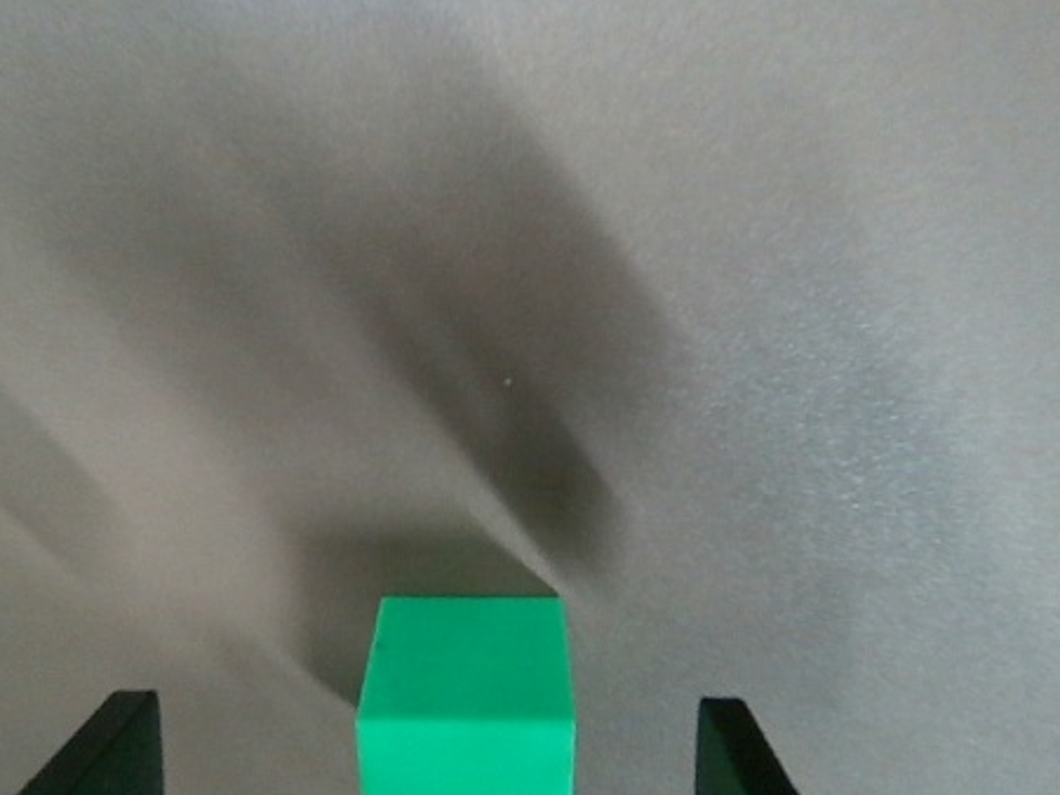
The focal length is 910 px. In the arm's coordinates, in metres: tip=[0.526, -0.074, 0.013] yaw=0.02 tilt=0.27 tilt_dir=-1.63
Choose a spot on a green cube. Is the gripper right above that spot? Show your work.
Green cube: at (466, 704)
Spot straight below the gripper: (429, 754)
Gap right in the image ≈ 0.009 m
Gap up in the image ≈ 0.026 m
Image right, in the arm's axes = (cos(yaw), sin(yaw)) = (cos(0.02), sin(0.02)) = (1.000, 0.020)
Image up, in the arm's axes = (-sin(yaw), cos(yaw)) = (-0.020, 1.000)
Move = gap right * image right + gap up * image up = 0.009 * (1.000, 0.020) + 0.026 * (-0.020, 1.000) = (0.008, 0.026) m
New position = tip + move = (0.526, -0.074) + (0.008, 0.026) = (0.534, -0.048) m
Length of the move = sqrt(0.008^2 + 0.026^2) = 0.027 m
Lined up (within 0.02 m)? 0.027 >= 0.02, so no
